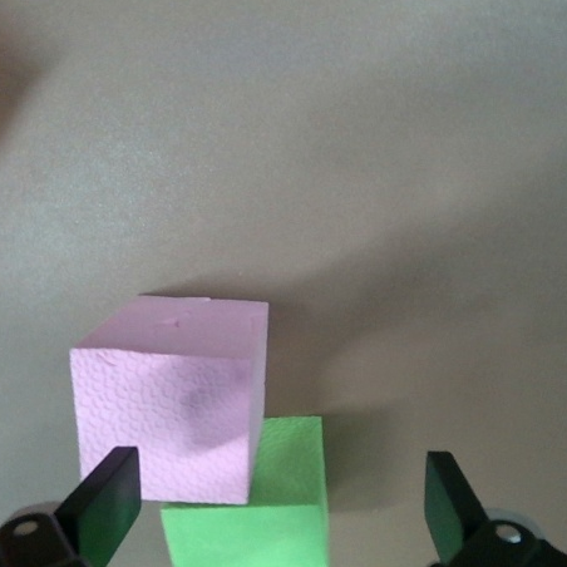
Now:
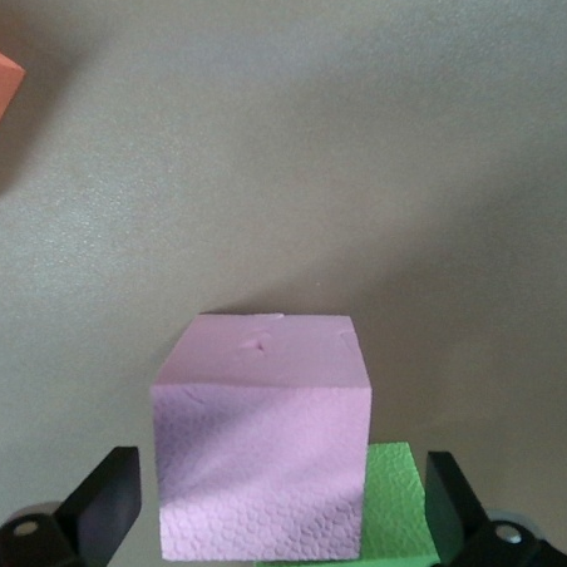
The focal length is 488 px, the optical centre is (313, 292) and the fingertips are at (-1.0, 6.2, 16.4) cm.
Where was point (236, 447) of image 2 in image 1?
[141, 404]
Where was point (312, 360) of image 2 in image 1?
[215, 336]
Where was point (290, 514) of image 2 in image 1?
[187, 463]
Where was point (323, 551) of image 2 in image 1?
[216, 495]
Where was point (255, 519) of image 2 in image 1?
[158, 465]
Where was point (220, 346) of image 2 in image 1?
[142, 321]
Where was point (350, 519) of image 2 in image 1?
[238, 470]
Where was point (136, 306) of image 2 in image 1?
[83, 286]
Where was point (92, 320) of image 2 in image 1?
[45, 296]
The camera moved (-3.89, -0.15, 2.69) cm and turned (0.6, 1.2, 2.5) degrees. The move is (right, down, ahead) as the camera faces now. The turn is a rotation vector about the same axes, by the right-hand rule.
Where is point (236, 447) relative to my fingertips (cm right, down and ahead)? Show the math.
Match in image 1: (141, 404)
Lens distortion: small
With the camera's turn undone = (141, 404) rotated by (-0.6, -1.2, -2.5) degrees = (134, 418)
Parallax in x = 134 - 236 = -102 px
Pixels from centre = 134 - 313 = -179 px
Depth = (focal length × move right - pixels from centre × move ahead) / parallax = (488 × (-3.89) - (-179) × 2.69) / (-102) = (-1898.32 - (-481.51)) / (-102) = -1416.81 / (-102) = 13.9 cm
Right of the camera = (x - centre x) × depth / focal length = (236 - 313) × 13.9 / 488 = -2.2 cm
Down from the camera = (y - centre y) × depth / focal length = (447 - 292) × 13.9 / 488 = 4.4 cm
Offset = (right, down, depth) - fingertips = (-2.2, 4.4, 13.9) - (-1.0, 6.2, 16.4) = (-1.2, -1.8, -2.5) cm
Between the fingers? no
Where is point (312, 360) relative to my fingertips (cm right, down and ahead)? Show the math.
Match in image 1: (215, 336)
Lens distortion: small
With the camera's turn undone = (215, 336) rotated by (-0.6, -1.2, -2.5) degrees = (206, 346)
Parallax in x = 206 - 312 = -106 px
Pixels from centre = 206 - 313 = -107 px
Depth = (focal length × move right - pixels from centre × move ahead) / parallax = (488 × (-3.89) - (-107) × 2.69) / (-106) = (-1898.32 - (-287.83)) / (-106) = -1610.49 / (-106) = 15.2 cm
Right of the camera = (x - centre x) × depth / focal length = (312 - 313) × 15.2 / 488 = 0.0 cm
Down from the camera = (y - centre y) × depth / focal length = (360 - 292) × 15.2 / 488 = 2.1 cm
Offset = (right, down, depth) - fingertips = (0.0, 2.1, 15.2) - (-1.0, 6.2, 16.4) = (1.0, -4.1, -1.2) cm
Between the fingers? no
